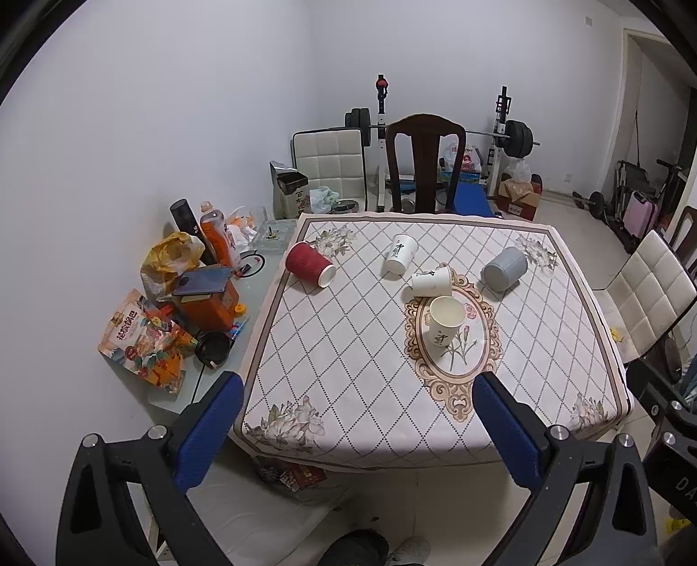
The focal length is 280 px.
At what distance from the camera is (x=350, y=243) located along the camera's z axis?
80.4 cm

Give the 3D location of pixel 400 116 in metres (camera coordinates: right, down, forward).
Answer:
(0.438, -1.435, 2.047)

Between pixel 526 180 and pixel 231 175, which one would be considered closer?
pixel 231 175

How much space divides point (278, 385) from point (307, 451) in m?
0.145

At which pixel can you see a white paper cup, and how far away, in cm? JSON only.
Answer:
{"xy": [445, 320], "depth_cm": 48.7}

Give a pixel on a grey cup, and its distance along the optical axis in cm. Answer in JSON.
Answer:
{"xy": [505, 269], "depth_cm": 57.7}

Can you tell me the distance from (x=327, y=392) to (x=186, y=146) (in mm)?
770

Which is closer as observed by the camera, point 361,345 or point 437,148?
point 361,345

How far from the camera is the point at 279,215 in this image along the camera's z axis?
54.11 inches

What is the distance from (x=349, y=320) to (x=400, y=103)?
2.134 meters

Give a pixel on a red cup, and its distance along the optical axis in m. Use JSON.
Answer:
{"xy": [310, 263], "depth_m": 0.661}

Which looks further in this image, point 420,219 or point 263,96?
point 263,96

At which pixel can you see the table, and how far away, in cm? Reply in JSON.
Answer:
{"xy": [354, 392], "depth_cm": 49.5}

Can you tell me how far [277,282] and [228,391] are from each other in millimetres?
643

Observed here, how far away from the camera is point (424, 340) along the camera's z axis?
55.9 cm

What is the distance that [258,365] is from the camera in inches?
21.74

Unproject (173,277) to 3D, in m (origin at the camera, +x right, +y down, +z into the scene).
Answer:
(-0.427, -0.016, 0.583)

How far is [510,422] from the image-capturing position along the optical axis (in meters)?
0.074

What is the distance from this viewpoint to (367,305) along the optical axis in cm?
63.9

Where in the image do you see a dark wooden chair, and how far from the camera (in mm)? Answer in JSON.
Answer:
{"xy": [424, 161], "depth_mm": 1309}

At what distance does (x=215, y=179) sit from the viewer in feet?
2.707

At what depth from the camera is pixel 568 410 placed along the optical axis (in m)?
0.388
